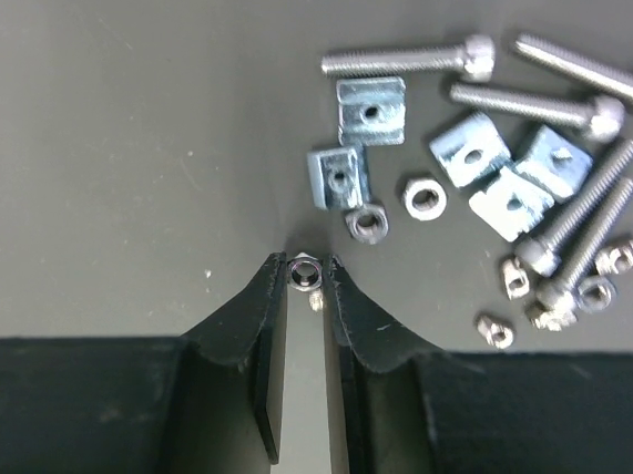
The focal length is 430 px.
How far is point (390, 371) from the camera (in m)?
0.043
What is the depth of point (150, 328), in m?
0.170
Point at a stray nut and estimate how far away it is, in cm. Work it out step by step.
Location: (497, 330)
Endpoints: (476, 325), (513, 339)
Apparent size = √((513 − 476)² + (339 − 325)²) = 40 px
Actual size ≈ 1.4 cm
Depth = focal length × actual size / apparent size = 430 × 1.4 / 40 = 15.1 cm
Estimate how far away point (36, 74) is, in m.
0.138
